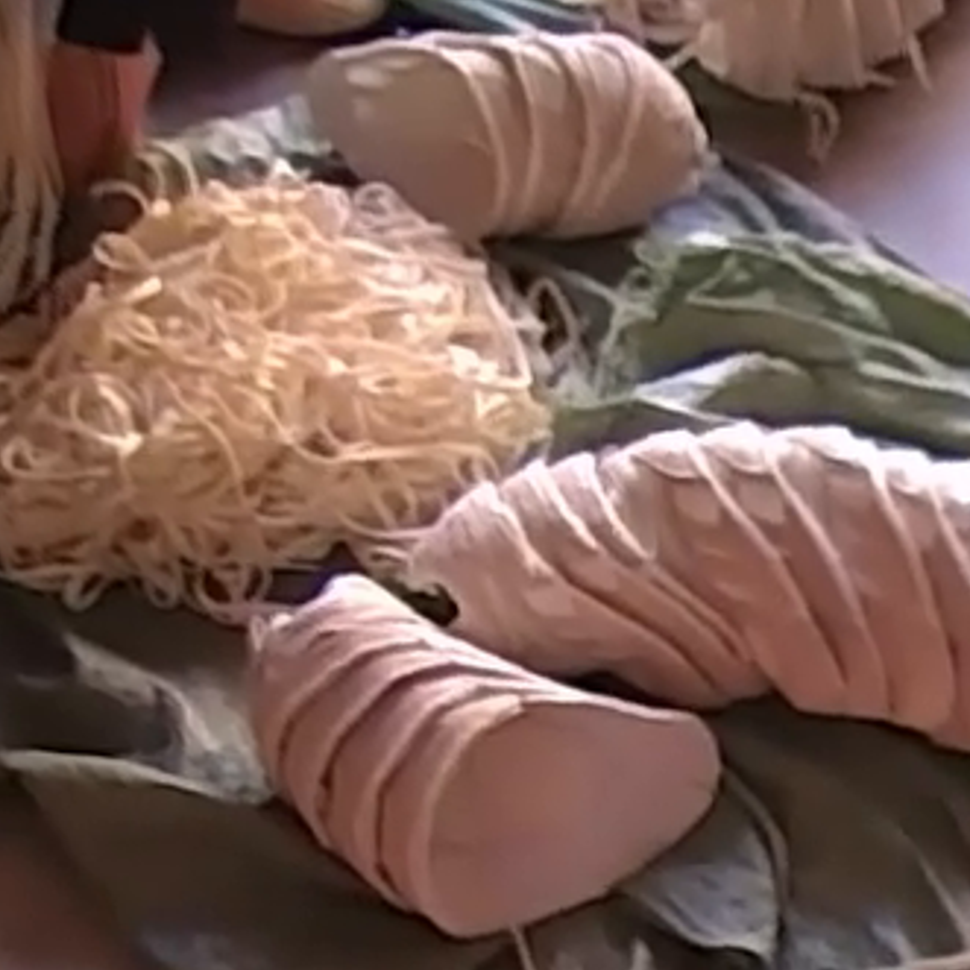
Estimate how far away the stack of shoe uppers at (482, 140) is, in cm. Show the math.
Edge pixels: (317, 132), (705, 132)
True size ≈ 30.7 cm
Size in the image = 705 - 317 = 388 px
Focal length ≈ 1740 px
Distance from the camera = focal length · true size / size in the image = 1740 · 30.7 / 388 = 137.7 cm
